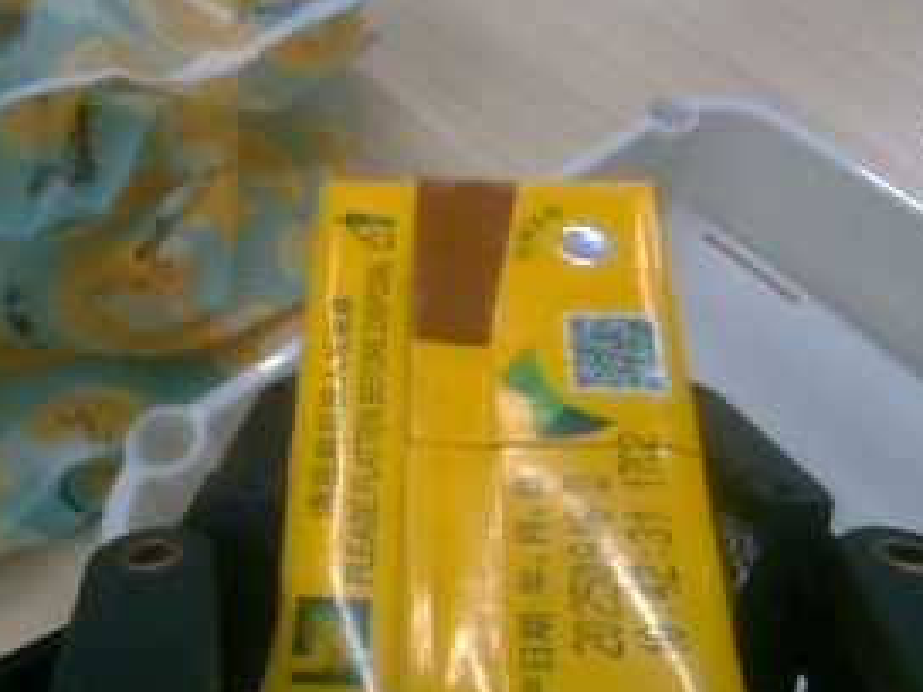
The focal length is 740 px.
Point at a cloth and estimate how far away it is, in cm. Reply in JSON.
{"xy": [15, 154], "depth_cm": 13.4}
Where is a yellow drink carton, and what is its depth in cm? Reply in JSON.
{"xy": [507, 639], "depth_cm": 6.5}
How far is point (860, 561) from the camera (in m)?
0.066
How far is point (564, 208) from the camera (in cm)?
8.4
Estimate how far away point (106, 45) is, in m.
0.151
